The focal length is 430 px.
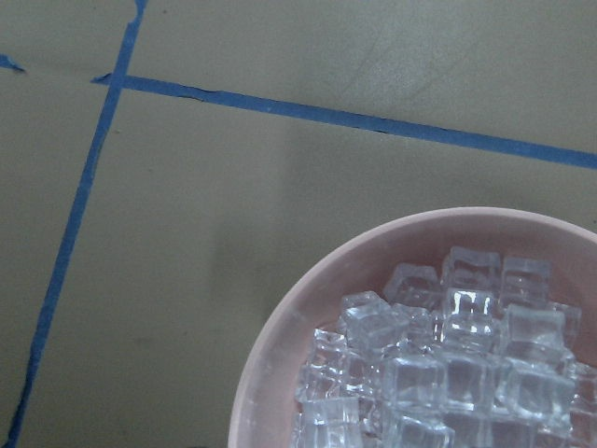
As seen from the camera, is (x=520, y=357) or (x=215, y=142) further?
(x=215, y=142)

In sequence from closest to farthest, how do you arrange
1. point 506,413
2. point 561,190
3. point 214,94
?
point 506,413, point 561,190, point 214,94

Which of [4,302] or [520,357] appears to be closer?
[520,357]

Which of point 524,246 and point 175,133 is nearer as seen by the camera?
point 524,246

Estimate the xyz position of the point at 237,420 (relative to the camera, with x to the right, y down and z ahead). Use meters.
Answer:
(-0.025, 0.079, 0.173)

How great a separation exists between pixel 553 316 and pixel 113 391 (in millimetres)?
260

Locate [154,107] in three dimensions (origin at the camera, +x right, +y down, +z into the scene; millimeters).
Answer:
(-103, -81, 305)

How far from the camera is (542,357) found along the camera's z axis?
0.20 m

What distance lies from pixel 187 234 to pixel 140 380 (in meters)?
0.10

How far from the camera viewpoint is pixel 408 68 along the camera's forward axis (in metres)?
0.29

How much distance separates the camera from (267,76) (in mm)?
302

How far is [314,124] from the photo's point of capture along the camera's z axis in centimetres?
29.4

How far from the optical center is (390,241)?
19.3 centimetres

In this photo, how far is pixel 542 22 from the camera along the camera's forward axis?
11.49 inches

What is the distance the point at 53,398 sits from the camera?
281 mm

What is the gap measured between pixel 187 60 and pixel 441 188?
7.82 inches

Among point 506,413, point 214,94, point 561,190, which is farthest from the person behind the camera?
point 214,94

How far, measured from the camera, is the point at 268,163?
292 mm

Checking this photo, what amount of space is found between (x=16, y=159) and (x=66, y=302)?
11.1cm

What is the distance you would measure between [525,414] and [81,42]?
367mm

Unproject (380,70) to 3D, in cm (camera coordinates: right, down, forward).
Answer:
(5.5, -10.4, 29.6)

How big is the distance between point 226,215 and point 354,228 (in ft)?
0.28

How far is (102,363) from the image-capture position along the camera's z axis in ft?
0.92
